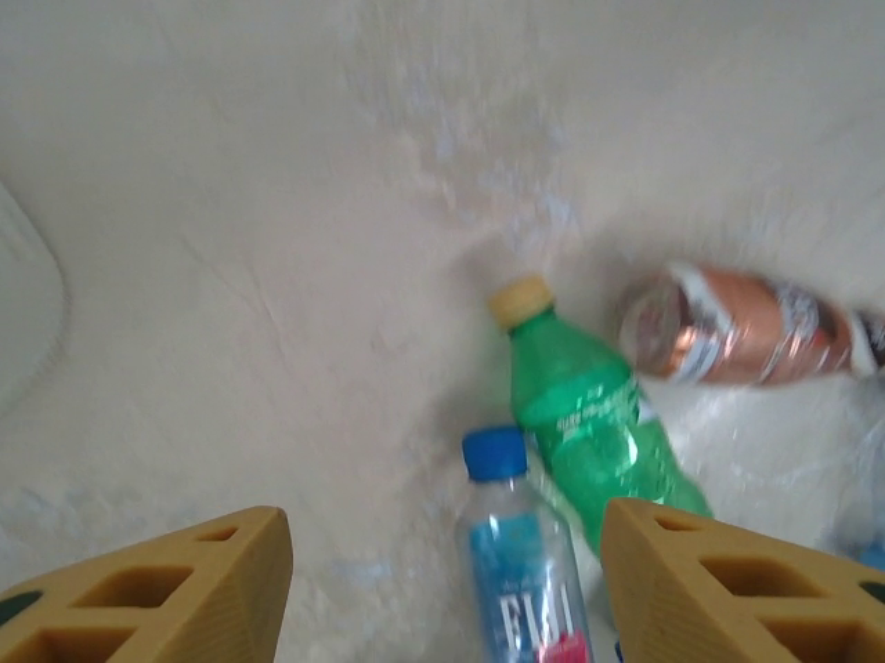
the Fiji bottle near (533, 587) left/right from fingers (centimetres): 4.1 to the right
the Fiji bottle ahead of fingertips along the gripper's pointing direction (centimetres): 9.4
